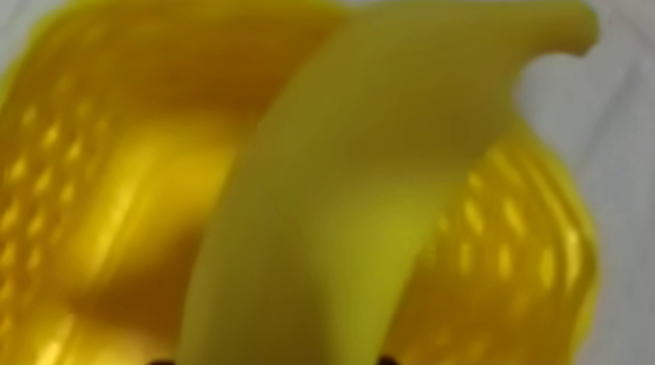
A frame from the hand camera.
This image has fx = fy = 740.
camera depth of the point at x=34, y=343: 260 millimeters
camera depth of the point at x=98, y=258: 270 millimeters
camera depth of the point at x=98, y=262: 270 millimeters
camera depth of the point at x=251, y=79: 252 millimeters
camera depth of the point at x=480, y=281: 238 millimeters
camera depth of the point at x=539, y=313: 221 millimeters
